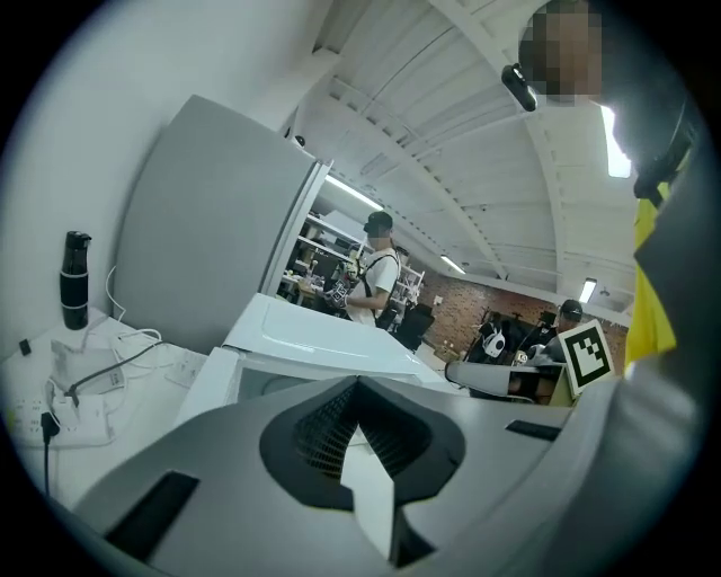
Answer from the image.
**Range to the spot at x=482, y=212 (metres)? No need to be exact. Reply in plain English.**
The spot at x=482, y=212 is at a depth of 2.4 m.

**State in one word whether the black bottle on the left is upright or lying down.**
Upright

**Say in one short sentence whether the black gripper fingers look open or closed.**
The gripper looks closed, with its fingers meeting at the tips.

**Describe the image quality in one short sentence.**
The wide fisheye view is strongly distorted and slightly soft, with dark corners.

